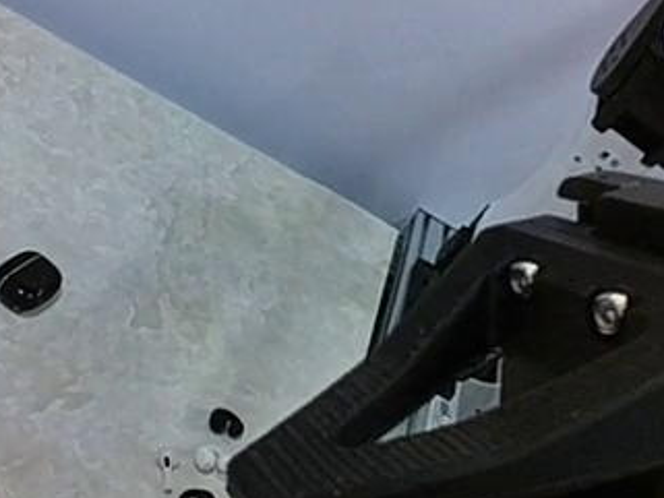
<question>Could you estimate how far the point at [412, 453] is from the camera?</question>
<answer>3.6 inches</answer>
<question>What depth does the camera see the point at [478, 315] at?</question>
<answer>5.0 inches</answer>
<question>how far away is the point at [63, 199] from the camera in this shot</question>
<answer>24.4 inches</answer>
<question>depth of the point at [644, 46]</question>
<answer>15.7 inches</answer>
<question>Is the point at [462, 174] less than 20 inches from the camera?</question>
<answer>no</answer>
<question>distance from camera to the point at [545, 131]?</question>
<answer>32.3 inches</answer>
<question>The point at [63, 193] — depth?</question>
<answer>24.7 inches</answer>
